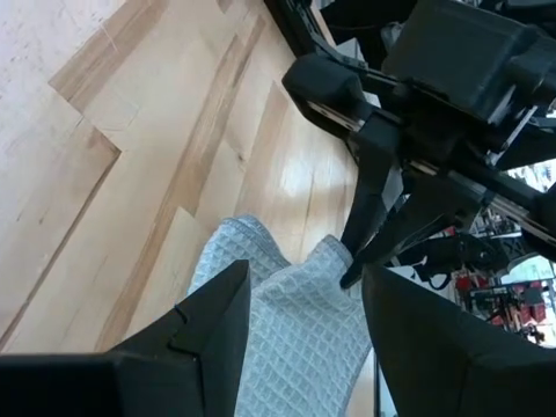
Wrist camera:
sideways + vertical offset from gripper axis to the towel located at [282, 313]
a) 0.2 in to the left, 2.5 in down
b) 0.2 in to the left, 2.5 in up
a) 0.2 in to the left, 2.5 in down
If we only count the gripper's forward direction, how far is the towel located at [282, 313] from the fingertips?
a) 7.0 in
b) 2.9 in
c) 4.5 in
b) 2.9 in
